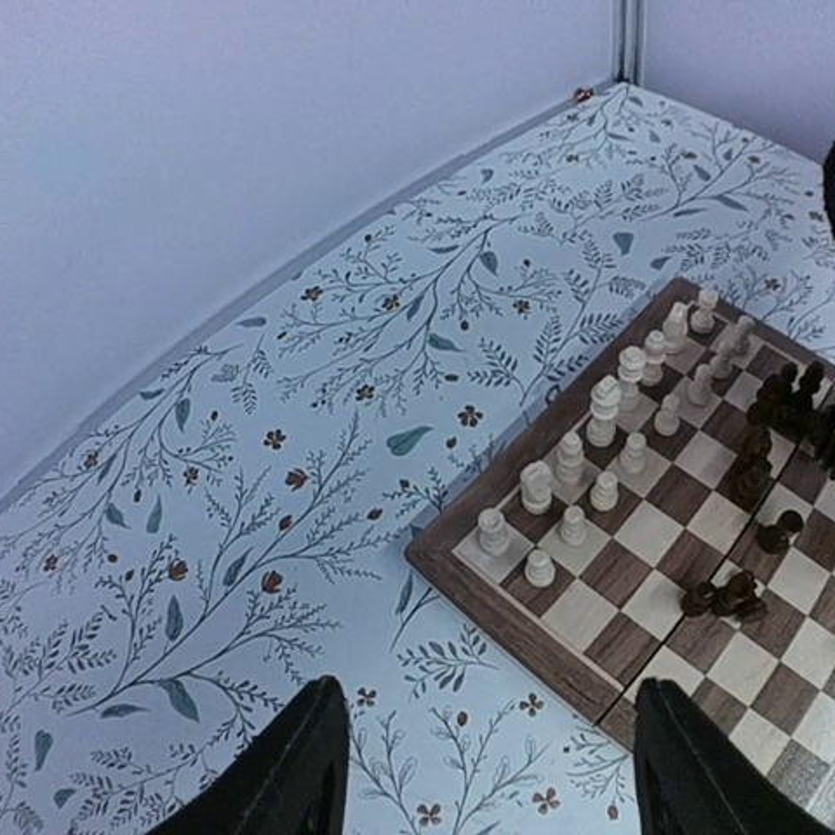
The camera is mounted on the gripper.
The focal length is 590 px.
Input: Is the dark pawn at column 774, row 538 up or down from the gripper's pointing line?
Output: down
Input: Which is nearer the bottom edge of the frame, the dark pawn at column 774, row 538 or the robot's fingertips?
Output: the robot's fingertips
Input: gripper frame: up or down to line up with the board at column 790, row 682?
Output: down
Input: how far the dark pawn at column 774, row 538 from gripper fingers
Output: approximately 25.7 cm
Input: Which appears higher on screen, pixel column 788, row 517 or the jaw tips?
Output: pixel column 788, row 517
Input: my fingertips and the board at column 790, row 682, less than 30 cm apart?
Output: yes
